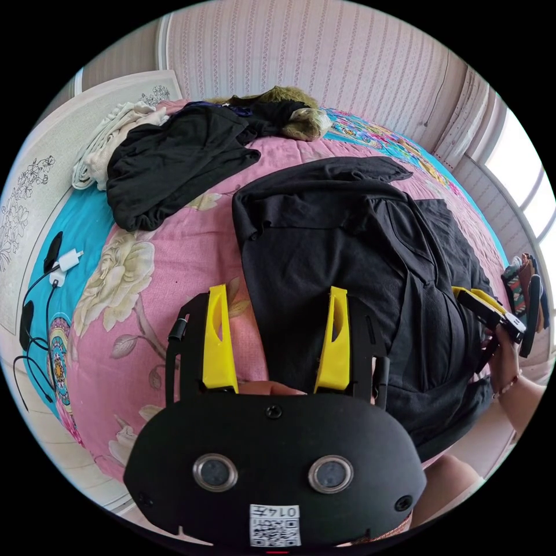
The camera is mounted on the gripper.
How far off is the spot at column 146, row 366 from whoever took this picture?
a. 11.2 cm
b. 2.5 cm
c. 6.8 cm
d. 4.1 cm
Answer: a
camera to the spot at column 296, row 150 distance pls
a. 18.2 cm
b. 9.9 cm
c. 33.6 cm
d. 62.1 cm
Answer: c
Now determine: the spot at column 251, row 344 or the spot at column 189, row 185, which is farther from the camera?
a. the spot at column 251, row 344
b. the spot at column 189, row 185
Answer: b
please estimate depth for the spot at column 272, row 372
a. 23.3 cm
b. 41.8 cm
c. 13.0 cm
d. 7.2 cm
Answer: c
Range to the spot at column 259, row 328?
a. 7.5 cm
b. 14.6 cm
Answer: b
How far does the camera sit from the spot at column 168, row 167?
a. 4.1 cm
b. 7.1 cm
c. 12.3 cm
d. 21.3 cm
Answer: d
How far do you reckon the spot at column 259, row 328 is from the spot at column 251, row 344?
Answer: 1.7 cm
